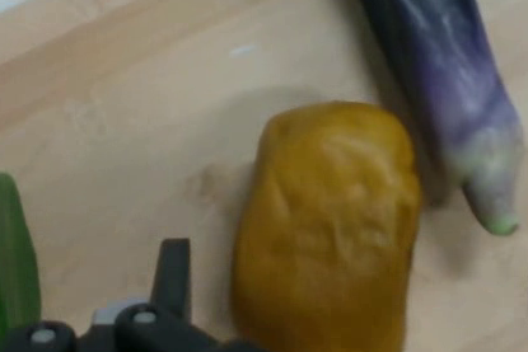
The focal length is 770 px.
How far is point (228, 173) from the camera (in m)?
0.28
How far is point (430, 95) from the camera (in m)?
0.26
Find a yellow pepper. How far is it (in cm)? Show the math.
Position in the image: (328, 223)
Endpoints: (239, 231), (411, 252)
Size in the image = sqrt((411 - 239)**2 + (252 - 231)**2) = 173 px
Real size ~ 5.1 cm
Depth = focal length * real size / size in the image = 770 * 5.1 / 173 = 22.7 cm
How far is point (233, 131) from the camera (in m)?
0.28
